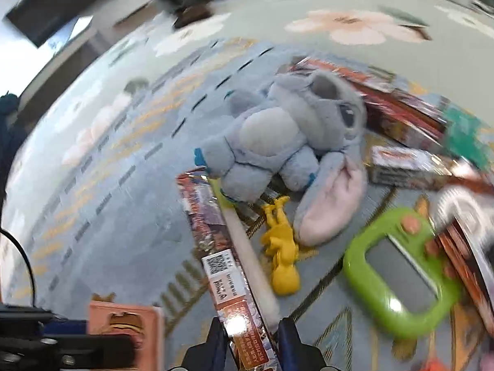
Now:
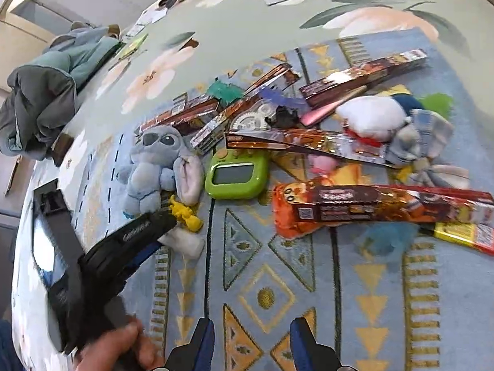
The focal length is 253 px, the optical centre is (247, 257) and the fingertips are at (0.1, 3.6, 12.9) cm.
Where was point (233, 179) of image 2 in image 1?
[394, 282]
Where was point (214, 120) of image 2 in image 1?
[428, 157]
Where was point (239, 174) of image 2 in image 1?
[407, 284]
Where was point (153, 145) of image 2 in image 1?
[323, 102]
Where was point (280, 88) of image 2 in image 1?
out of view
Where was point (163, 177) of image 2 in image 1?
[296, 161]
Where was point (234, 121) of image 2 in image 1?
[451, 187]
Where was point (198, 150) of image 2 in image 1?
[376, 173]
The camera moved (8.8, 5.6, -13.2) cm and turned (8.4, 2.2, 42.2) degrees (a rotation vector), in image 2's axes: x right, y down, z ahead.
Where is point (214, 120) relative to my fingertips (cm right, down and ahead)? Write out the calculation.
In image 1: (428, 157)
Lens distortion: too large to triangulate
Depth by eye ≈ 28.0 cm
Right of the camera ≈ -4.1 cm
Down from the camera ≈ -17.0 cm
Offset = (right, down, depth) - fingertips = (-4.1, -17.0, 28.0) - (0.1, 3.6, 12.9) = (-4.2, -20.6, 15.1) cm
Between the fingers? no
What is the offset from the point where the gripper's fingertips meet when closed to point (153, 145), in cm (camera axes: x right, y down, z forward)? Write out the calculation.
In image 1: (323, 102)
Lens distortion: too large to triangulate
Depth by eye ≈ 27.7 cm
Right of the camera ≈ -11.6 cm
Down from the camera ≈ -13.9 cm
Offset = (right, down, depth) - fingertips = (-11.6, -13.9, 27.7) - (0.1, 3.6, 12.9) = (-11.7, -17.5, 14.8) cm
Between the fingers? no
